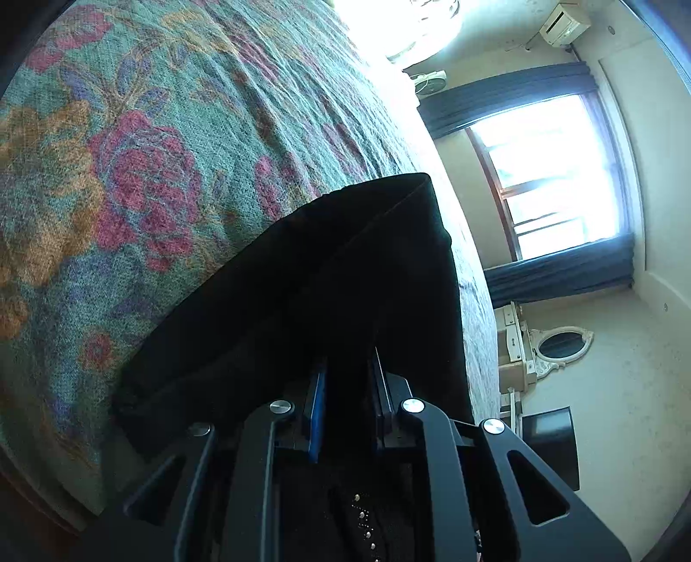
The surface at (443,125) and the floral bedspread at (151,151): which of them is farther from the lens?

The surface at (443,125).

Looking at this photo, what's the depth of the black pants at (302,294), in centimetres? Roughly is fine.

About 12 centimetres.

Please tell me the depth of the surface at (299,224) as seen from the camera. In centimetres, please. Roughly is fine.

About 14 centimetres.

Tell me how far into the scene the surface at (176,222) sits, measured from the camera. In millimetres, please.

About 92 millimetres.

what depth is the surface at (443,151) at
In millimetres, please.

About 2629 millimetres.

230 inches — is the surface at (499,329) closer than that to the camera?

Yes.

